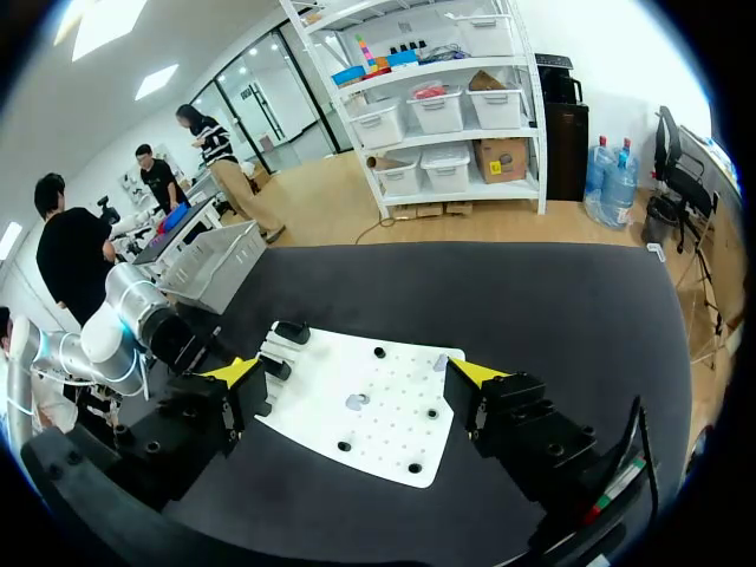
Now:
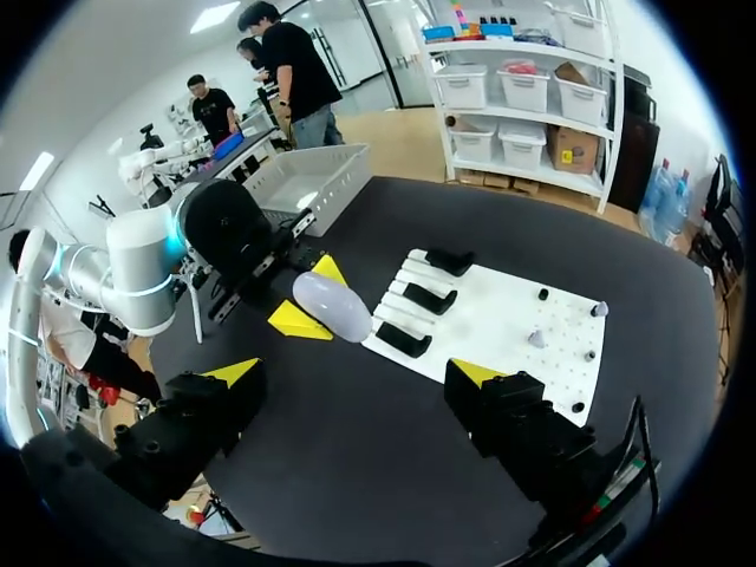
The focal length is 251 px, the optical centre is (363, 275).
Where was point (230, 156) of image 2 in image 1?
[177, 227]
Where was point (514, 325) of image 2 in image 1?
[349, 384]
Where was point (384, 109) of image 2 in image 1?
[323, 156]
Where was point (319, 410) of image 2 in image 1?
[218, 456]
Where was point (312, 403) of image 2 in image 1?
hidden
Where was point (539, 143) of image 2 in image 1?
[462, 162]
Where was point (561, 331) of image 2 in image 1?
[401, 386]
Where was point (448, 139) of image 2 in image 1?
[374, 180]
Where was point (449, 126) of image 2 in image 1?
[372, 167]
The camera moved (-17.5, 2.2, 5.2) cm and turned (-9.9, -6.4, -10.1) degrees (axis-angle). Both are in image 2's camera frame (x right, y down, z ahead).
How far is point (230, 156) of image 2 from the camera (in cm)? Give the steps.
In image 1: (177, 227)
Lens distortion: too large to triangulate
Estimated depth ≈ 137.8 cm
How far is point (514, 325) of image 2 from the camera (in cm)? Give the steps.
In image 1: (349, 384)
Lens distortion: too large to triangulate
Estimated depth ≈ 24.5 cm
